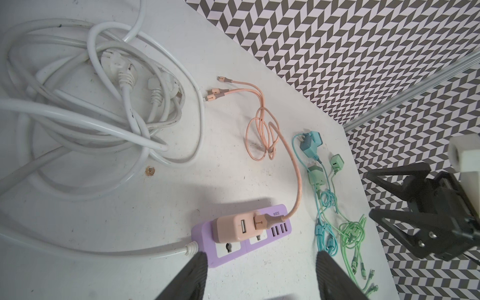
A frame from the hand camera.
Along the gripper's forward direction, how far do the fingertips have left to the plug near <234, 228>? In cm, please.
6.6 cm

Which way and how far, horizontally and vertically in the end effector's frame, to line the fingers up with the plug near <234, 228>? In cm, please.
left 2.4 cm / down 4.5 cm

